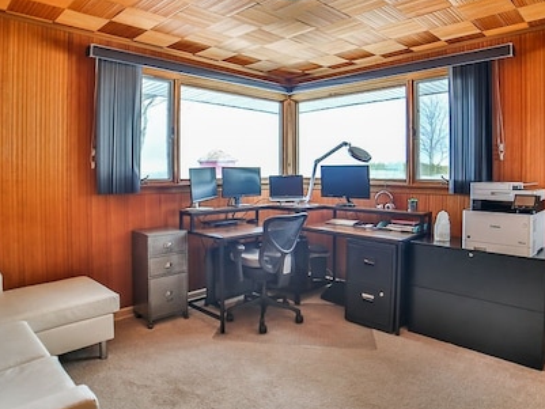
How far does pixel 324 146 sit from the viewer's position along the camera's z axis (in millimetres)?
4973

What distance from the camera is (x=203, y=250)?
13.9 feet

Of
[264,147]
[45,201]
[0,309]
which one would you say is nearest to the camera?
[0,309]

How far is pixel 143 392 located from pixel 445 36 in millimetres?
3612

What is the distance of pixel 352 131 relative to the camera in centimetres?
467

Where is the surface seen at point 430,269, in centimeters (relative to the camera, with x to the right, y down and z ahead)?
(130, 53, 333)

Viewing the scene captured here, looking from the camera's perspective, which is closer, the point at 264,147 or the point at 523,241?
the point at 523,241

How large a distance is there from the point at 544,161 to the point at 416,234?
1.18m

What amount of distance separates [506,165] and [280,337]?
2.44 m

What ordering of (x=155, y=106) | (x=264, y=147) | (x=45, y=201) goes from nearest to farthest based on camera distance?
(x=45, y=201) < (x=155, y=106) < (x=264, y=147)

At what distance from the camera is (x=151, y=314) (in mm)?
3486

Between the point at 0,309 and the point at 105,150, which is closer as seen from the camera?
the point at 0,309

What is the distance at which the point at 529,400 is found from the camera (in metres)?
2.47

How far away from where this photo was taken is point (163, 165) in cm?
399

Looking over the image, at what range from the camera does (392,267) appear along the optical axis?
340cm

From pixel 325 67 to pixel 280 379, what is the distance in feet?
11.0

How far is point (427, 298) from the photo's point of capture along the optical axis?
334 centimetres

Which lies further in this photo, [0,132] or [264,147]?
[264,147]

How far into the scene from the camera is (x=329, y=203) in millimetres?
4789

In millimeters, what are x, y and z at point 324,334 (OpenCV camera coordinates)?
(426, 1073, 3380)

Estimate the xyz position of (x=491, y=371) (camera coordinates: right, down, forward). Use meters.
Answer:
(1.48, 1.12, 2.80)

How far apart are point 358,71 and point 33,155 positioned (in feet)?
11.1

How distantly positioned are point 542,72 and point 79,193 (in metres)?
4.01
